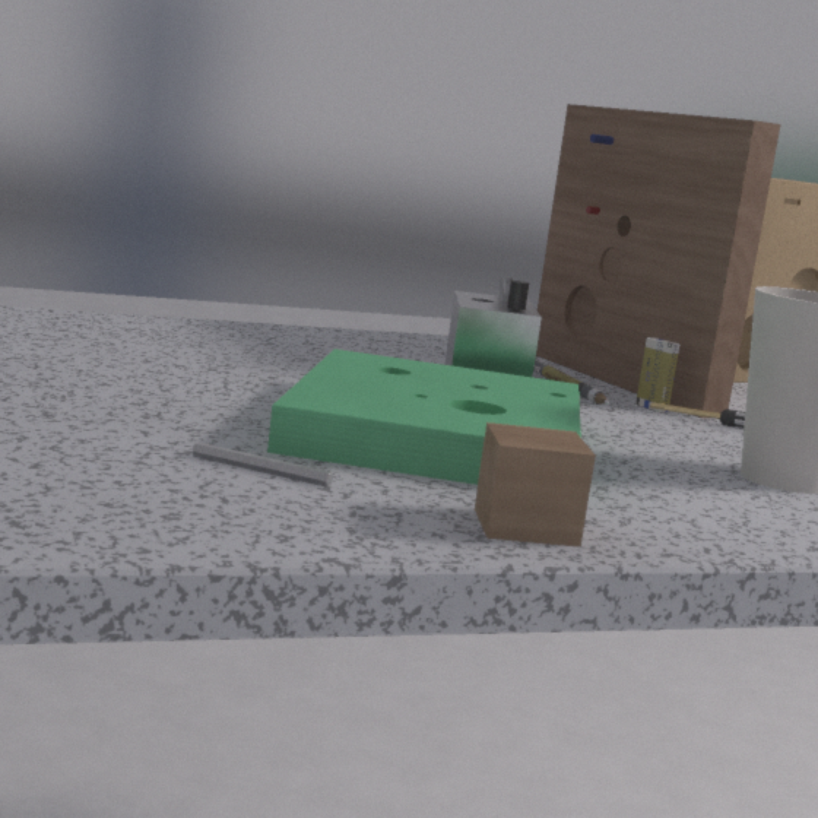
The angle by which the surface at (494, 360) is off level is 90 degrees.
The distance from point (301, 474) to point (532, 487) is 12.1cm.
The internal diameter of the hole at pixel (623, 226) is 1.6cm.
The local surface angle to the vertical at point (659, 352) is 0 degrees.
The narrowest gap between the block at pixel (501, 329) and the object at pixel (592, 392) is 2.9cm.
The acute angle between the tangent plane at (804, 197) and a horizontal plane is 87 degrees.
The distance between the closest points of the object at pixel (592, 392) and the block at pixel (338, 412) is 6.7cm.
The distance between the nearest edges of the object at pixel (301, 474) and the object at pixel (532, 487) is 7.1cm.
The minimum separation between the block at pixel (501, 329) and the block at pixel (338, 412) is 3.0cm.
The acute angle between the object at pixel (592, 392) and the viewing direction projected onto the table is 21 degrees.
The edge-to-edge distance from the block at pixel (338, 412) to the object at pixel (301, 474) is 3.0cm.
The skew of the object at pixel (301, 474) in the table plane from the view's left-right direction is 20 degrees.
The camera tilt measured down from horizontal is 12 degrees.
